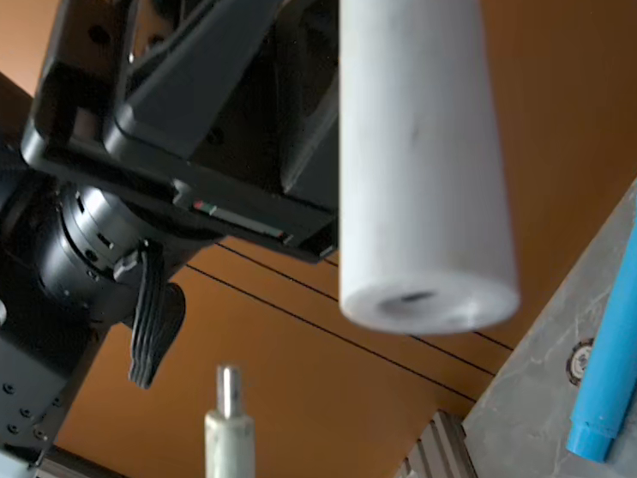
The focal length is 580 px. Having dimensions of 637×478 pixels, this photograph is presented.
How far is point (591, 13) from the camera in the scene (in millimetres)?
567

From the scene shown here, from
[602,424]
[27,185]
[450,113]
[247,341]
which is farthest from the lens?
[247,341]

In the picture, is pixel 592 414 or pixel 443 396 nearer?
pixel 592 414

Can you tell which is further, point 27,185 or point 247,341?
point 247,341

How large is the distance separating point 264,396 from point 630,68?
49.3 cm

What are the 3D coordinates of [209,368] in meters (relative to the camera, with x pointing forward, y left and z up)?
(0.680, 0.136, -0.144)

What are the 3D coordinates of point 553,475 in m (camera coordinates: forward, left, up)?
(0.513, -0.186, -0.181)

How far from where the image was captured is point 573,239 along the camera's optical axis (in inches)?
25.30

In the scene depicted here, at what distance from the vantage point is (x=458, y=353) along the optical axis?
2.254 ft

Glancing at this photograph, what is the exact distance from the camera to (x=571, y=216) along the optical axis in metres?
0.634

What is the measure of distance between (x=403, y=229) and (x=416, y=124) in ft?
0.050

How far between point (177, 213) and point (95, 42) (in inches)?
2.02

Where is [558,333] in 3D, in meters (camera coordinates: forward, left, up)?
(0.582, -0.217, -0.081)

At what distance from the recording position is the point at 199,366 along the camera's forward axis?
2.226ft

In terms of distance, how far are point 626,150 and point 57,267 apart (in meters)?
0.565

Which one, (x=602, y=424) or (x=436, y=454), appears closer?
(x=602, y=424)

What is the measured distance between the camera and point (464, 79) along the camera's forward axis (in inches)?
3.58

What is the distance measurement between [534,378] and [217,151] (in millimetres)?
511

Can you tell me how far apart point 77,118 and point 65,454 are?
692mm

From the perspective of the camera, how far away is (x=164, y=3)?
15.0 centimetres

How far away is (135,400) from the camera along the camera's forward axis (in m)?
0.691

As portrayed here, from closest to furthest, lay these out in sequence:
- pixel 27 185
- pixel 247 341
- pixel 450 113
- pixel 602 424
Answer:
1. pixel 450 113
2. pixel 27 185
3. pixel 602 424
4. pixel 247 341

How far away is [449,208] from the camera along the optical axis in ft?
0.268
